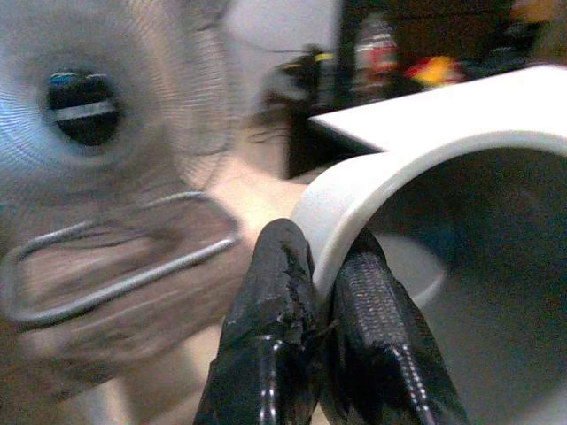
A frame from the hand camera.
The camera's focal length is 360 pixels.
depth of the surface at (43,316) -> 52.7 centimetres
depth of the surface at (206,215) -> 70.2 centimetres
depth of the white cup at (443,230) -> 14.5 centimetres
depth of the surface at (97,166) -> 48.9 centimetres
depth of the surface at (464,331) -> 13.2 centimetres
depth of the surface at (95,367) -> 54.7 centimetres
